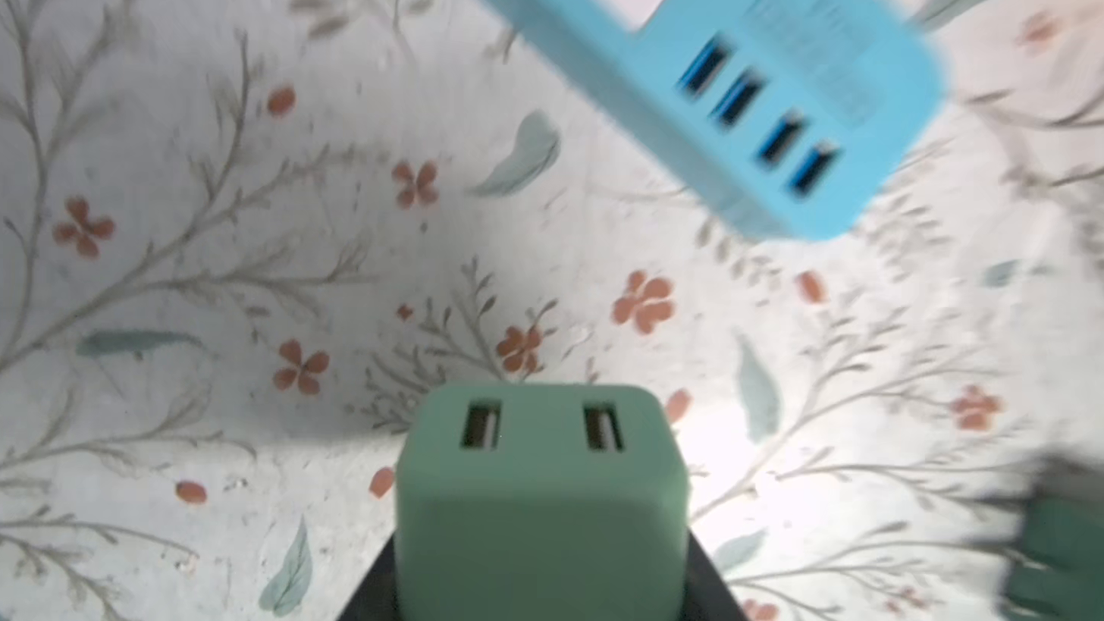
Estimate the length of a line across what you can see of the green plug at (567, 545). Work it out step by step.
True size ~ 3.9 cm
Edge pixels: (395, 545), (687, 545)
Size in the image = 687 - 395 = 292 px
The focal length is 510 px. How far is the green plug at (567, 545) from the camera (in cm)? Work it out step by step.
Distance = focal length * true size / size in the image = 510 * 3.9 / 292 = 6.8 cm
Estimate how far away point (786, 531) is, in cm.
14.8
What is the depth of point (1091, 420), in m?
0.154
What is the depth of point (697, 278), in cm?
14.1
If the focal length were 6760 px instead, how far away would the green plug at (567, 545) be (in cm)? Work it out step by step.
Distance = focal length * true size / size in the image = 6760 * 3.9 / 292 = 90.3 cm
